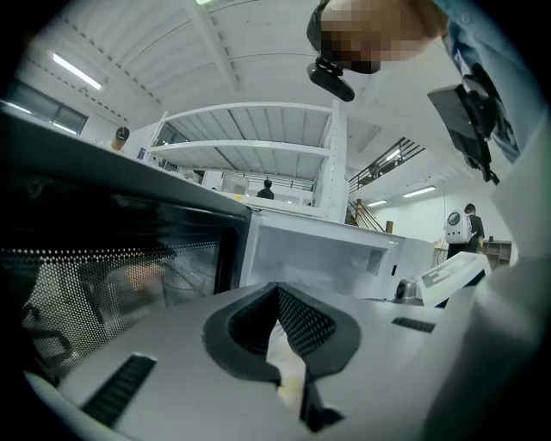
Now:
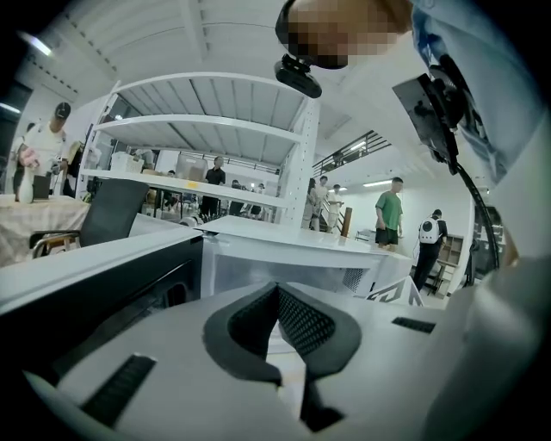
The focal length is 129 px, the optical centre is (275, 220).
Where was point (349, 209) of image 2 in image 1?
[389, 223]
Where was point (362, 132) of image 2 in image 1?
[394, 140]
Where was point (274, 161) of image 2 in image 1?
[308, 177]
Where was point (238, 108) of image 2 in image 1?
[272, 132]
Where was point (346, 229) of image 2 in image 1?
hidden
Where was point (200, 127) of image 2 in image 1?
[241, 150]
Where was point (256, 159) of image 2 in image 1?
[292, 176]
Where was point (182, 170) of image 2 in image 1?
[228, 187]
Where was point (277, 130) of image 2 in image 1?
[308, 147]
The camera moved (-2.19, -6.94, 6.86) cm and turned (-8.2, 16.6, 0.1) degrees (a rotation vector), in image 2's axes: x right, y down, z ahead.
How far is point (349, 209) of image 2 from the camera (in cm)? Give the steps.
Match in image 1: (389, 223)
Lens distortion: too large to triangulate
Depth by eye ≈ 352.6 cm
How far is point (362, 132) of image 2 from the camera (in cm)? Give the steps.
Match in image 1: (394, 140)
Lens distortion: too large to triangulate
Depth by eye ≈ 322.2 cm
